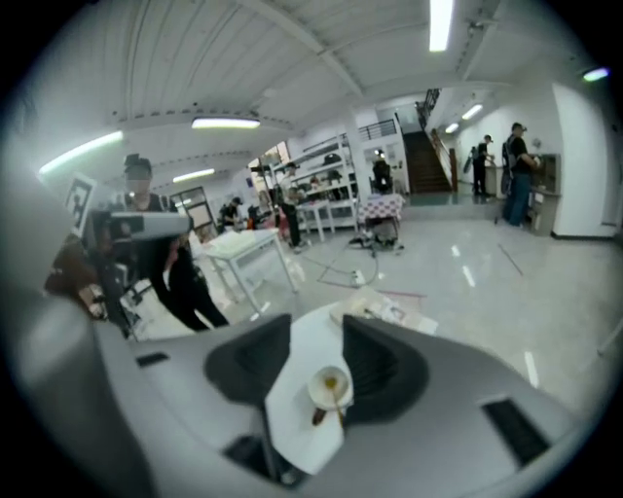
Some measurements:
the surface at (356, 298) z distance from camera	47 cm
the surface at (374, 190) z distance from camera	413 cm
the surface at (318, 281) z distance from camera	179 cm
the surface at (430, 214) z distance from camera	260 cm
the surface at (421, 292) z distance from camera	118 cm
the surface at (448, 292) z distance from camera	105 cm
